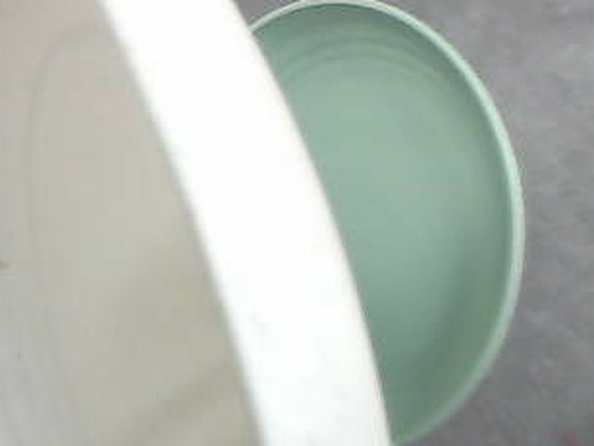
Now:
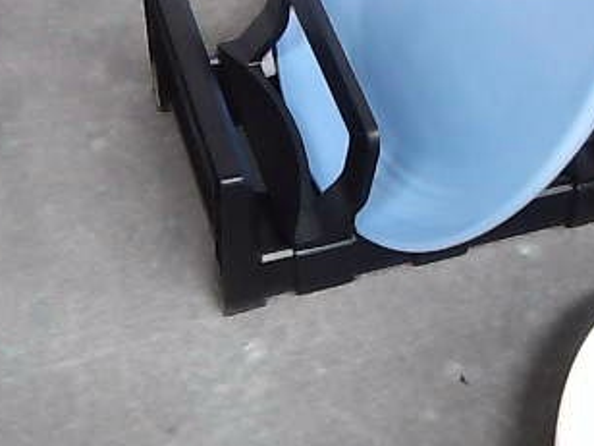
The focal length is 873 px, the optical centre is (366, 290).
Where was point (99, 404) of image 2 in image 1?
out of view
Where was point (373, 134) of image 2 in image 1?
out of view
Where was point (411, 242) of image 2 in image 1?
out of view
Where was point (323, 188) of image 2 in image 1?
out of view
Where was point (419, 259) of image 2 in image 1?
out of view
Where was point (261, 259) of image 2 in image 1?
out of view
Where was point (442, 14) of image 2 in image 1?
out of view
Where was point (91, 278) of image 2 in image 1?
out of view
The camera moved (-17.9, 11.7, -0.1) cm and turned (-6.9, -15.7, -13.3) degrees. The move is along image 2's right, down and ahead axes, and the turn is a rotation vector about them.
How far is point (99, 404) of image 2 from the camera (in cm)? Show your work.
In image 1: out of view, so can't triangulate
Depth by eye ≈ 31.3 cm
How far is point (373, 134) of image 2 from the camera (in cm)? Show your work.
In image 1: out of view, so can't triangulate
Depth by eye ≈ 29.4 cm
